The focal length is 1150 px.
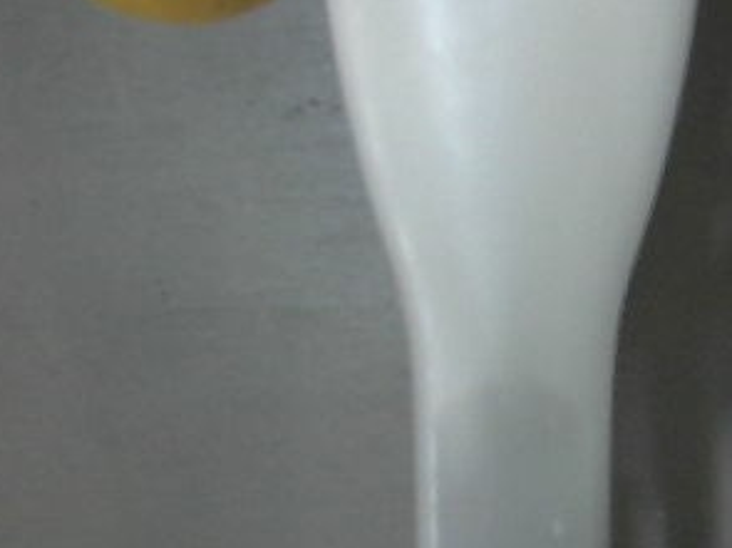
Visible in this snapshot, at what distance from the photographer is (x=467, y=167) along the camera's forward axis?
12.1 centimetres

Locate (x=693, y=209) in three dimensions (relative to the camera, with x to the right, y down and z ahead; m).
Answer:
(0.050, -0.010, 0.174)

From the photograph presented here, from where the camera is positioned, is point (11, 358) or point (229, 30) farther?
point (11, 358)

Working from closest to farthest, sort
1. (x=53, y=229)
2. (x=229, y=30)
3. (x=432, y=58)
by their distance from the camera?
(x=432, y=58), (x=229, y=30), (x=53, y=229)

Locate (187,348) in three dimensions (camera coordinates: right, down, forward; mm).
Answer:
(-31, 13, 204)

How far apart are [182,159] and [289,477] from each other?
0.062 m

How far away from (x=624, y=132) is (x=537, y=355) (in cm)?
2.6

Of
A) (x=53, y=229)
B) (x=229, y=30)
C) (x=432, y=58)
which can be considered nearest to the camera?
(x=432, y=58)

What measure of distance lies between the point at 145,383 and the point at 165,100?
0.176 feet

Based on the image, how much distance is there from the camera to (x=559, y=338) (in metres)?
0.127

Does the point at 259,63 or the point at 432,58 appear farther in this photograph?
the point at 259,63

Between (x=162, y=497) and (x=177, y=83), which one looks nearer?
(x=177, y=83)

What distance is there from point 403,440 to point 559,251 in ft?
0.283

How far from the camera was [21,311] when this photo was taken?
0.209 meters

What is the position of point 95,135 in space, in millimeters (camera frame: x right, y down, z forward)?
(-44, -23, 191)

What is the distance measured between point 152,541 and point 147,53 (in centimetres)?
9.6

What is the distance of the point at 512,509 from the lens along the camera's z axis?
13.1 centimetres

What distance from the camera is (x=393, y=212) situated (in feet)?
0.434

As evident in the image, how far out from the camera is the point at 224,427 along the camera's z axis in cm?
21.0

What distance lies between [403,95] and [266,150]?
65 mm

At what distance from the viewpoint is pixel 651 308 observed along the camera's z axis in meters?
0.182

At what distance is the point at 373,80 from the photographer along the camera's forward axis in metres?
0.127

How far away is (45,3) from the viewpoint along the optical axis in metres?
0.183
